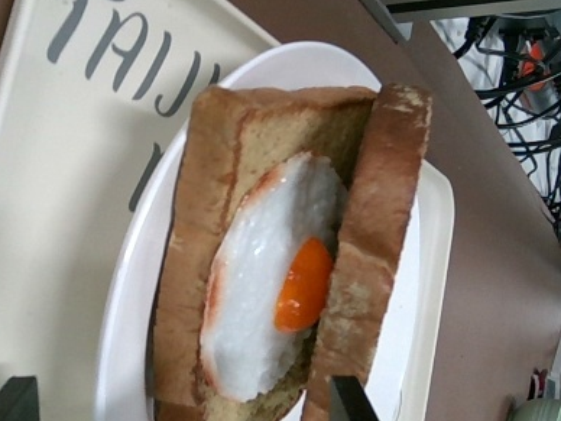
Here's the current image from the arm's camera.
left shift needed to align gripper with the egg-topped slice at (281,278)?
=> No.
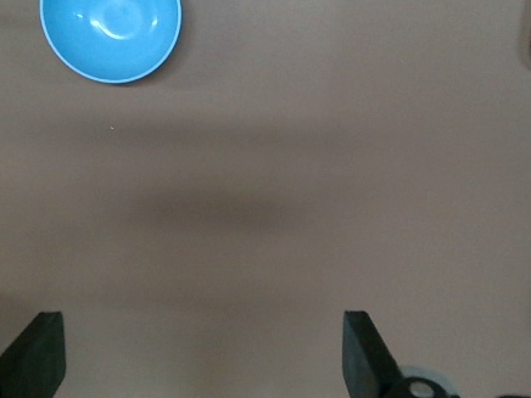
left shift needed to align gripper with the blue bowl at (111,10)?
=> Yes.
